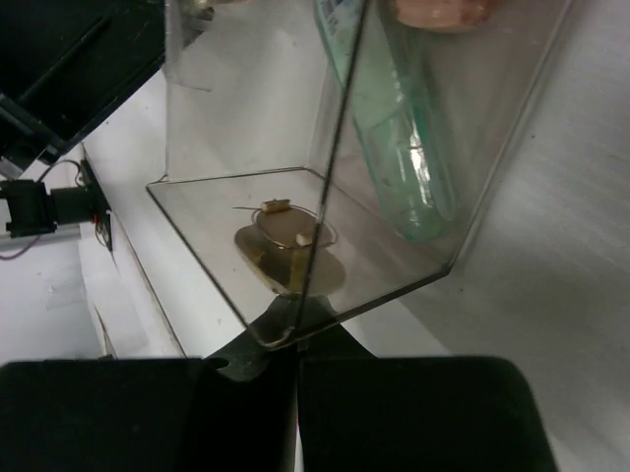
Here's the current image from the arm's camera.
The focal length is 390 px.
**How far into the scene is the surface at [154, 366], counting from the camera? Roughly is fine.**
34 mm

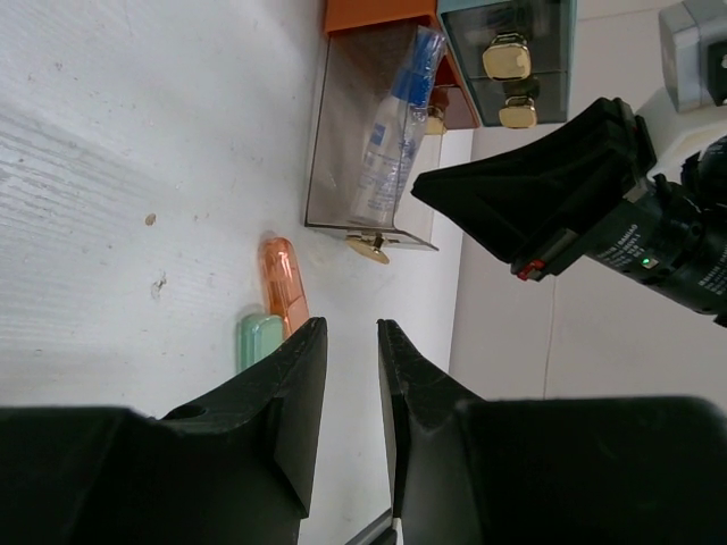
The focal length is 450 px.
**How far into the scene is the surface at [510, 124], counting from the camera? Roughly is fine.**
352 mm

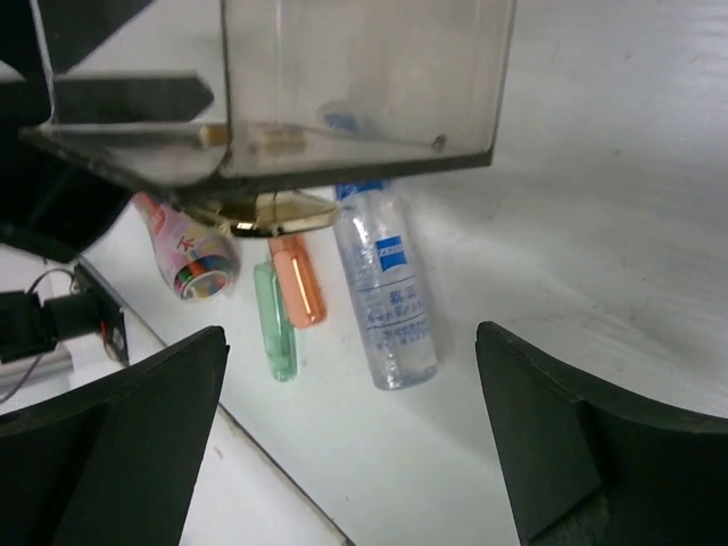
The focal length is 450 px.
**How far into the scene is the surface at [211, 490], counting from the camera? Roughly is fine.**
489 mm

